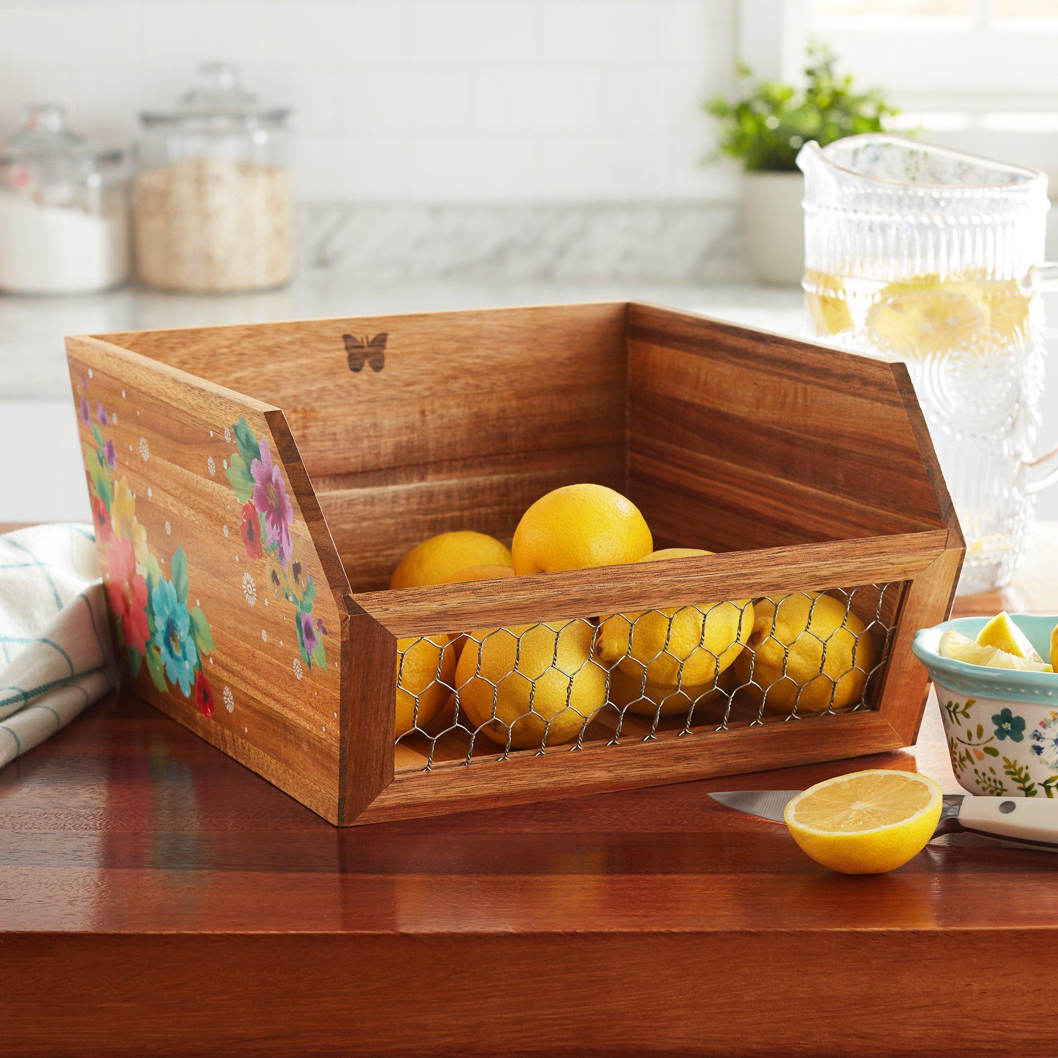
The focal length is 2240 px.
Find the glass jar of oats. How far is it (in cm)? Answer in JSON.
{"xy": [213, 191], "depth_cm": 235.4}
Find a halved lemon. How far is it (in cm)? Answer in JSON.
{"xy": [864, 820], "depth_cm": 89.8}
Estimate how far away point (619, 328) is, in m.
1.32
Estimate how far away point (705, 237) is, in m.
2.57
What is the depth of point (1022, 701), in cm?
90.3
